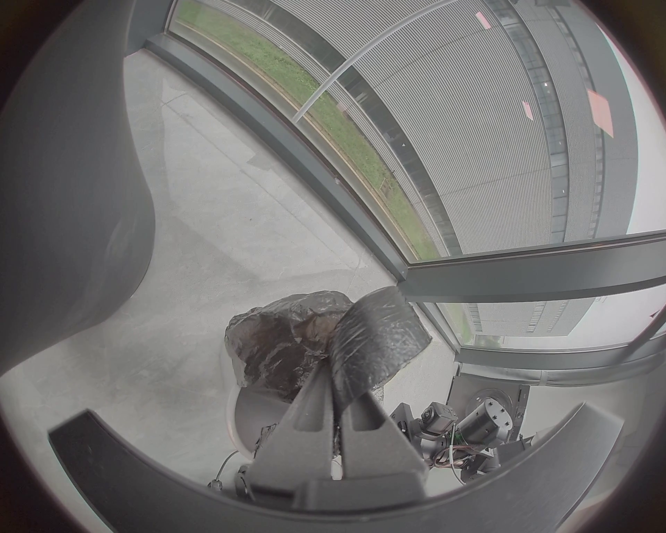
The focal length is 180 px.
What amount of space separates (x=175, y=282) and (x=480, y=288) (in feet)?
2.88

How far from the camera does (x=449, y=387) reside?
4.733 ft

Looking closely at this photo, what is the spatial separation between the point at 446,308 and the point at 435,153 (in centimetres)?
98.7

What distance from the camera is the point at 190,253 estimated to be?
0.32 m

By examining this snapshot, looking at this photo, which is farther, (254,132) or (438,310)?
(438,310)

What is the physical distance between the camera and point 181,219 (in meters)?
0.30

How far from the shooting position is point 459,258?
2.054ft

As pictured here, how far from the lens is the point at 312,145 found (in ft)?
1.57

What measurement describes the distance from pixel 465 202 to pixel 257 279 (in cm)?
63.0

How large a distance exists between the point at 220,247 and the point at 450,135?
2.005 feet

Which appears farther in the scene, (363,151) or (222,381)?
(363,151)

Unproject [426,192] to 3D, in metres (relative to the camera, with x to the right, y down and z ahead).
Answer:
(0.286, -0.232, 0.489)

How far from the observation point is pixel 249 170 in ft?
1.33

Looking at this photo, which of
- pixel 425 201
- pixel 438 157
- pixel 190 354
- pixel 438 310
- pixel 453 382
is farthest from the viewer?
pixel 453 382

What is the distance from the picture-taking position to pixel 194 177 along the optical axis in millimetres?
318

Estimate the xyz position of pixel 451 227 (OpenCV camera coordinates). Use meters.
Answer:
(0.414, -0.142, 0.553)

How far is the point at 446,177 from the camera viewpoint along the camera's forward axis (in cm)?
42.5

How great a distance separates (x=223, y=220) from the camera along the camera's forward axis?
36.6cm

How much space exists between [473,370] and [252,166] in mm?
2421

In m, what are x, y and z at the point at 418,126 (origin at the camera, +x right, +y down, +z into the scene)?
(0.212, -0.353, 0.350)

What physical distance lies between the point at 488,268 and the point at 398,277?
37.6cm

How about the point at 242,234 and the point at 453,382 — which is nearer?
the point at 242,234

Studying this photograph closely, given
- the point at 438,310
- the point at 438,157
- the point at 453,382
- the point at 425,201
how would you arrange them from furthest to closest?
the point at 453,382, the point at 438,310, the point at 425,201, the point at 438,157
